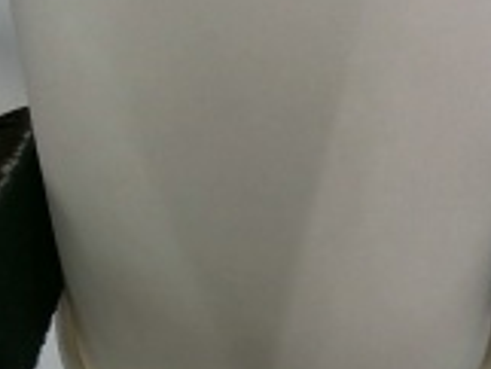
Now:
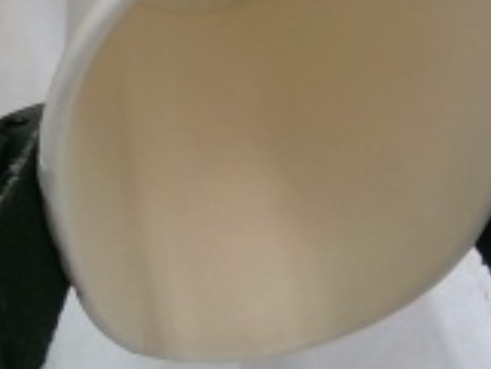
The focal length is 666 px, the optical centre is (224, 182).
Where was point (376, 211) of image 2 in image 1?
[437, 368]
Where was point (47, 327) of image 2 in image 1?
on the gripper
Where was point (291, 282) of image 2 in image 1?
out of view
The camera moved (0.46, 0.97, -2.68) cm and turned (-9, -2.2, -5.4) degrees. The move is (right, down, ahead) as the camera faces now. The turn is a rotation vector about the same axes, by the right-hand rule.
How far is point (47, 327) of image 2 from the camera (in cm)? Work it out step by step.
In image 1: it moves with the camera, so can't triangulate
Depth by eye ≈ 9.0 cm
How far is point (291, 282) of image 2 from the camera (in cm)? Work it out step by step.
In image 1: out of view, so can't triangulate
Depth by eye ≈ 12.0 cm
